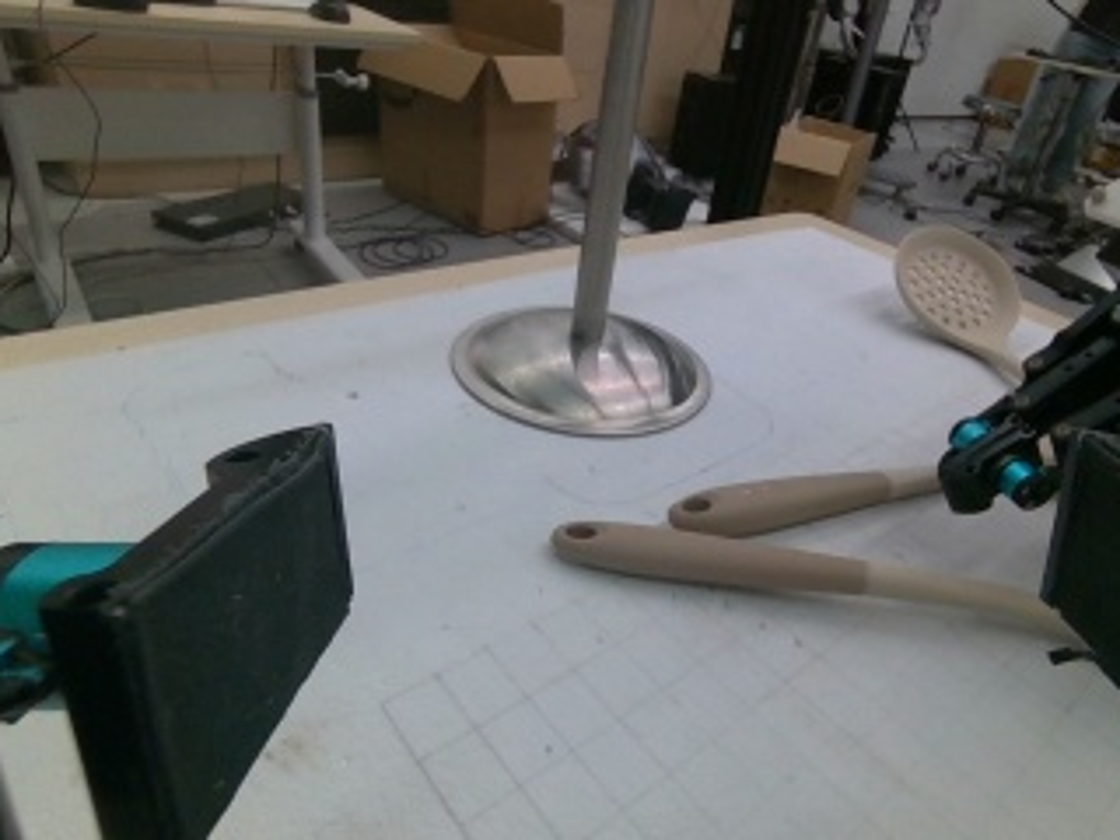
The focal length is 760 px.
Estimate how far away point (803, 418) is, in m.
0.430
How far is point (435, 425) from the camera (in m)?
0.372
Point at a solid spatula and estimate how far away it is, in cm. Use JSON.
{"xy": [754, 565], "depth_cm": 29.6}
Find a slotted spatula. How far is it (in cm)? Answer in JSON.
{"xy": [806, 505], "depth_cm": 34.1}
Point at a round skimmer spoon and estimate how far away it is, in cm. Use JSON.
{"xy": [953, 292], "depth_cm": 56.4}
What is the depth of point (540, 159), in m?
2.321
